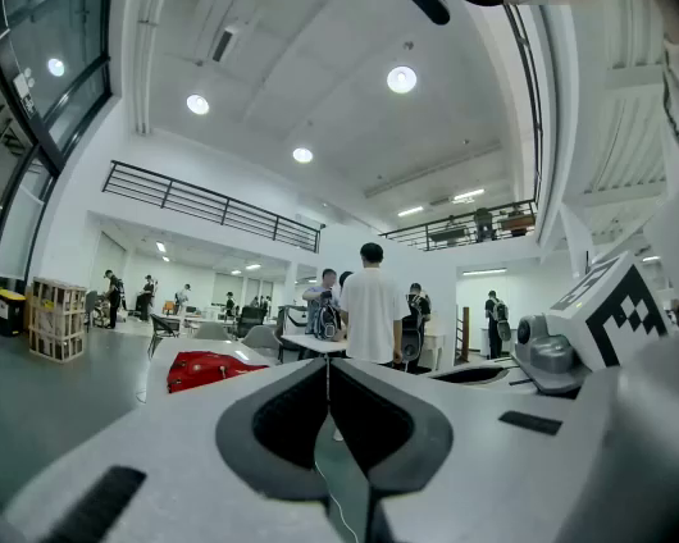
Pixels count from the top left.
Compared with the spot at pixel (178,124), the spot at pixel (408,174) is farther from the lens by 2.58 m.
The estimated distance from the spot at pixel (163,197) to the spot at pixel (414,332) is 5.35 m.
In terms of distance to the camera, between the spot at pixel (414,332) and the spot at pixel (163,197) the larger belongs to the spot at pixel (163,197).
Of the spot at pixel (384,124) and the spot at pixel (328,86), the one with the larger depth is the spot at pixel (384,124).
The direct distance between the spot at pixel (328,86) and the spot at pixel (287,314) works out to 4.97 m.
